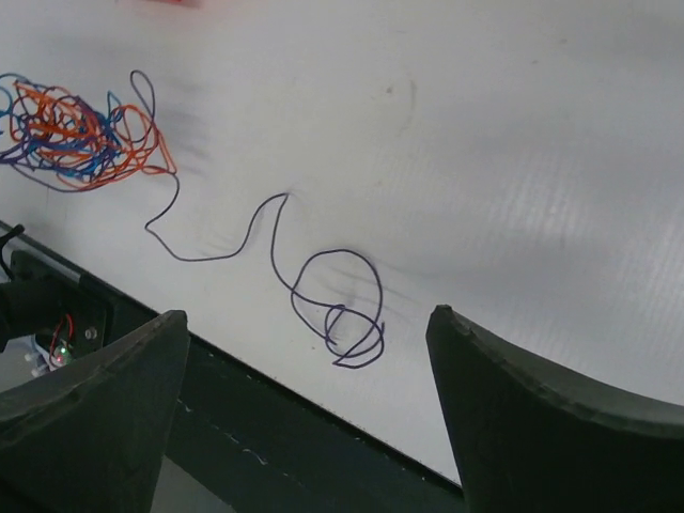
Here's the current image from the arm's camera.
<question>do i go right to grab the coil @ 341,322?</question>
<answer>yep</answer>
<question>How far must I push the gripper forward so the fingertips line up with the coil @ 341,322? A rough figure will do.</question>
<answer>The coil @ 341,322: 9 cm.</answer>
